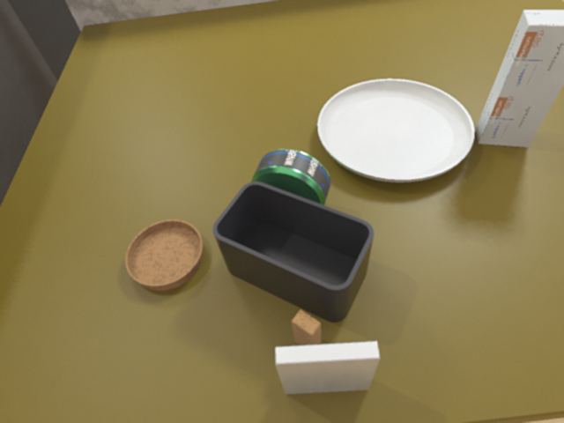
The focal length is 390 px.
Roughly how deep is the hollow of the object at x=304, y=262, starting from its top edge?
0.068 m
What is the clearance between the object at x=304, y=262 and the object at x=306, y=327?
0.019 m
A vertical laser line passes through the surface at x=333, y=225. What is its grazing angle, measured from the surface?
0°
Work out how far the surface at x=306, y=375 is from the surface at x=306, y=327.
0.040 m
